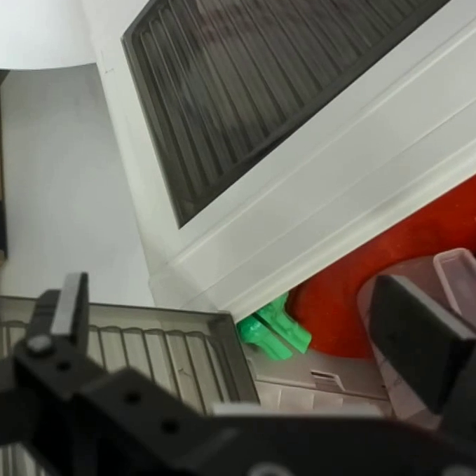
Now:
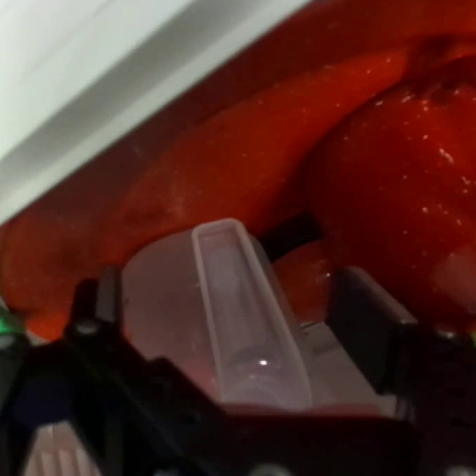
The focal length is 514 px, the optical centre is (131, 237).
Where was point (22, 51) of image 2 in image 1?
[346, 169]
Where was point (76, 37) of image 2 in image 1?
[385, 163]
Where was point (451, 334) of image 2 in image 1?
on the gripper
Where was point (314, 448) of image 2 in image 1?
on the gripper
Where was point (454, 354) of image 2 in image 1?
on the gripper
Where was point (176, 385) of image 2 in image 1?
on the gripper
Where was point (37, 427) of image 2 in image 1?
on the gripper
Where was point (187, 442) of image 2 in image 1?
on the gripper
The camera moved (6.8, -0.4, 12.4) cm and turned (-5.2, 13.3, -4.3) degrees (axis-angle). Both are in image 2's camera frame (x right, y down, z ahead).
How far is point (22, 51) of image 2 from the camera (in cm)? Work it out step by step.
Match in image 1: (346, 169)
Lens distortion: small
Corrected for the turn = (346, 169) rotated by (5.2, -13.3, 4.3) degrees = (224, 138)
Shift in x = 224 - 22 = 202 px
Pixels from centre = 224 - 131 = 93 px
Depth = (focal length × move right - pixels from centre × move ahead) / shift = (514 × 6.8 - 93 × 12.4) / 202 = (3495.2 - 1153.2) / 202 = 2342 / 202 = 11.6 cm
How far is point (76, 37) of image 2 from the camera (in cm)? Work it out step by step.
Match in image 1: (385, 163)
Lens distortion: small
Corrected for the turn = (385, 163) rotated by (5.2, -13.3, 4.3) degrees = (258, 136)
Shift in x = 258 - 76 = 182 px
Pixels from centre = 258 - 131 = 127 px
Depth = (focal length × move right - pixels from centre × move ahead) / shift = (514 × 6.8 - 127 × 12.4) / 182 = (3495.2 - 1574.8) / 182 = 1920.4 / 182 = 10.6 cm
